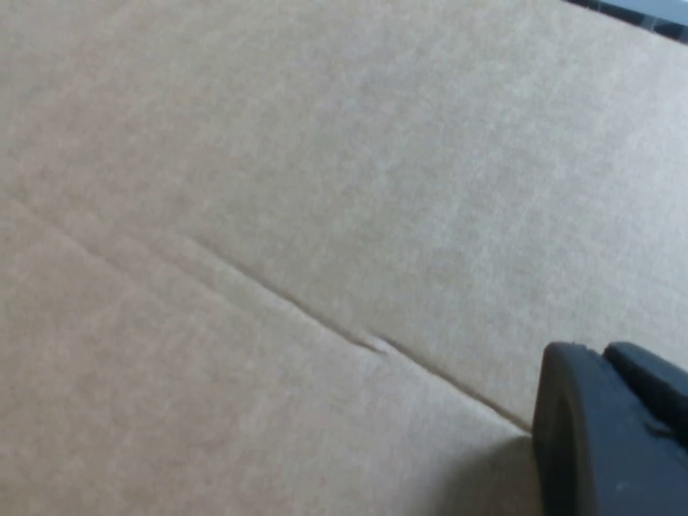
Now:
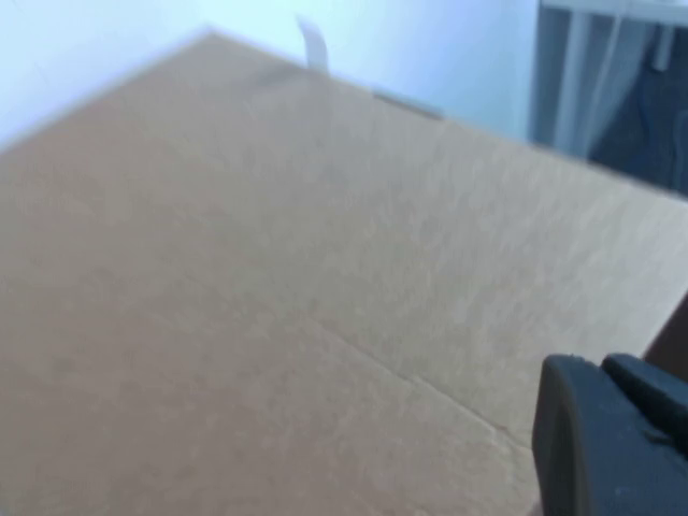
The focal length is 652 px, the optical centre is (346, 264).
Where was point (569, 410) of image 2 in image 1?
on the gripper
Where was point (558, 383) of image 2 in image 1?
on the gripper
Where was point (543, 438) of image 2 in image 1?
on the gripper
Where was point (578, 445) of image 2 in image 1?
on the gripper
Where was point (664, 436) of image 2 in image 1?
on the gripper
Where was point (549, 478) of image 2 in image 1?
on the gripper
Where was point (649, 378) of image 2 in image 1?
on the gripper
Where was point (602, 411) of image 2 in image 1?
on the gripper
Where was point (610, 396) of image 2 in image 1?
on the gripper
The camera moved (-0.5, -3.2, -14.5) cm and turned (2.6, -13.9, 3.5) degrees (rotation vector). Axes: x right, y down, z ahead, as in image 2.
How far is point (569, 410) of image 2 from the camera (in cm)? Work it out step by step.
Match in image 1: it moves with the camera, so can't triangulate
Depth by eye ≈ 9.6 cm
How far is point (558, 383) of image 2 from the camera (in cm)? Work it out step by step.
Match in image 1: it moves with the camera, so can't triangulate
Depth by eye ≈ 10.5 cm
